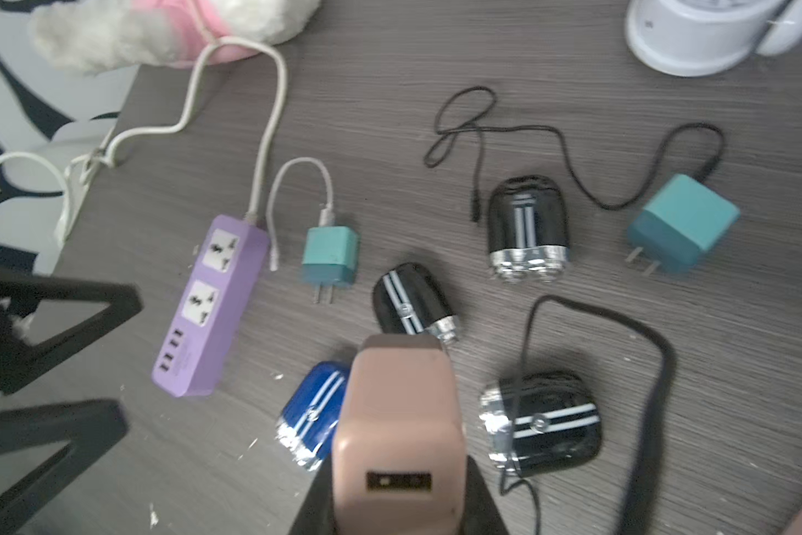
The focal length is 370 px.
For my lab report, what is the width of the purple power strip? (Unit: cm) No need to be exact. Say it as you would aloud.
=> six centimetres
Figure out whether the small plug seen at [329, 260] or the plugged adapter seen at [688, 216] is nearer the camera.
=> the plugged adapter
